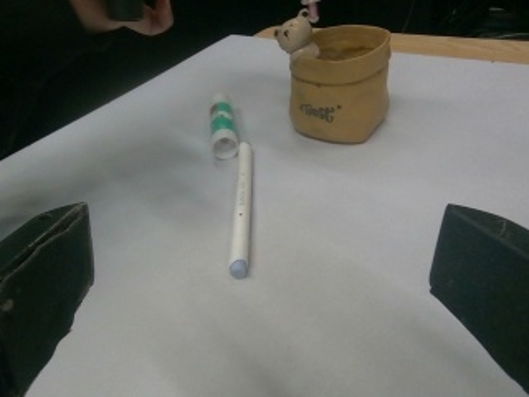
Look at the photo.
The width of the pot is 2.9 inches.
